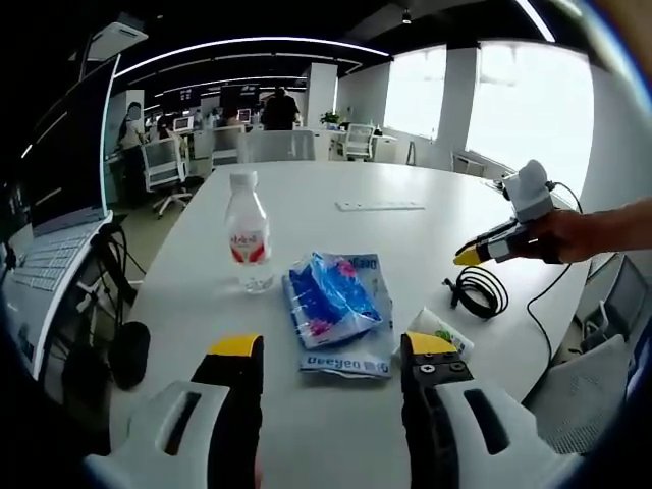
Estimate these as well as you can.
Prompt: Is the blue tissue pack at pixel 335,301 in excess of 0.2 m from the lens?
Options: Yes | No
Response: Yes

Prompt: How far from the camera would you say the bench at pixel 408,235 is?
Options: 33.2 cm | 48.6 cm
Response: 48.6 cm

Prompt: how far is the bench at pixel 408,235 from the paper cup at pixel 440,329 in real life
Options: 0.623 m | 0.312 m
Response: 0.312 m

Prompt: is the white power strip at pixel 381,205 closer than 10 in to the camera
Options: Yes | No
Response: No

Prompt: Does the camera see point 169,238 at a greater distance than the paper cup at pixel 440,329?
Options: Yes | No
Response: Yes

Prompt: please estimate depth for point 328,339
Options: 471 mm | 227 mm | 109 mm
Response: 227 mm

